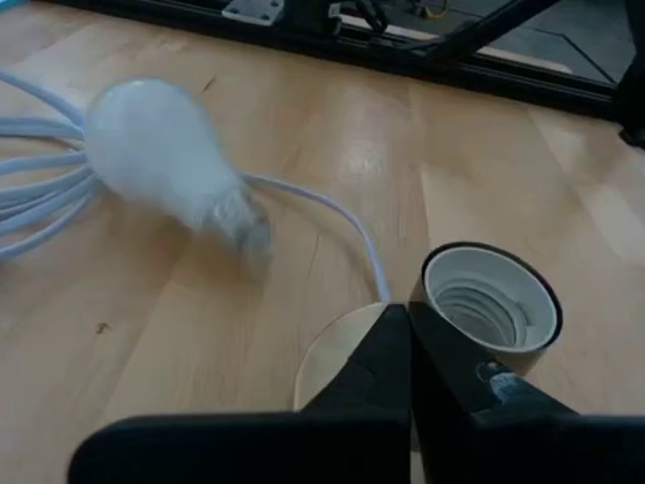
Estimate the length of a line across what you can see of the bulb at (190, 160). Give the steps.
Real size ≈ 7.6 cm
Edge pixels: (87, 114), (247, 186)
Size in pixels = √((247 − 87)² + (186 − 114)²) = 175 px
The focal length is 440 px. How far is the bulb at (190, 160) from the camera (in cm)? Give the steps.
Distance = focal length × real size ÷ size in pixels = 440 × 7.6 ÷ 175 = 19.1 cm
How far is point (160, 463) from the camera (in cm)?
3.7
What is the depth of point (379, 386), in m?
0.07
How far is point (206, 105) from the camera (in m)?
0.33
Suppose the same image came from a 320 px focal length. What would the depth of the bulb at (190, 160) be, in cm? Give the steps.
Distance = focal length × real size ÷ size in pixels = 320 × 7.6 ÷ 175 = 13.9 cm
